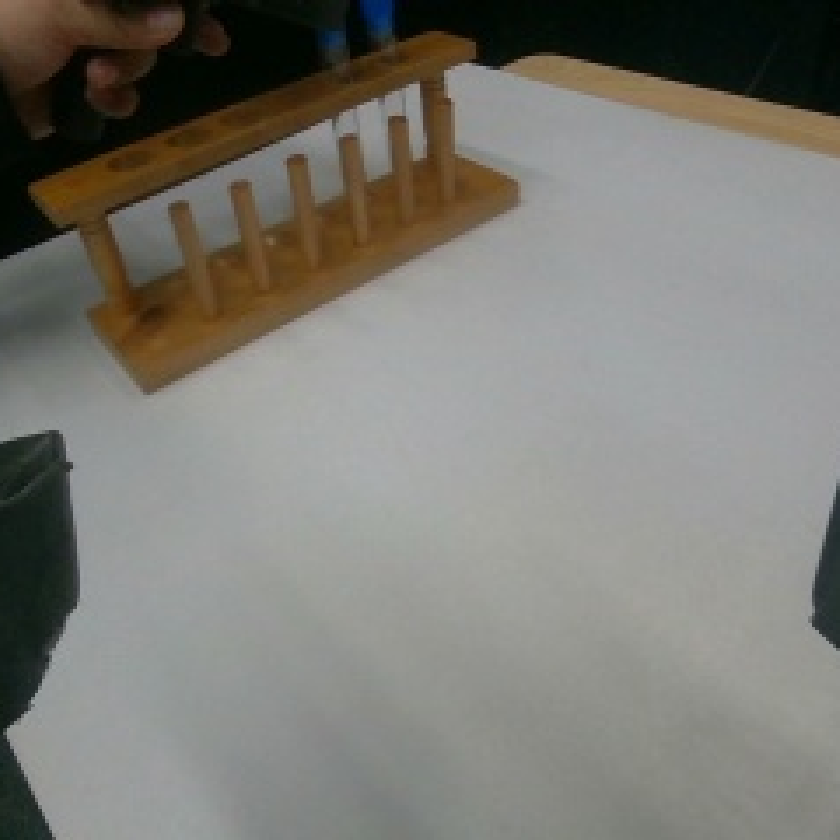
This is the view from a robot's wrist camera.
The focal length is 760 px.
Can you tell whether the wooden tube rack is broader than 0.063 metres?
Yes
Let me know the depth of the wooden tube rack. (in meters)
About 0.369 metres
Whats the length of the wooden tube rack
(in meters)
About 0.206 metres
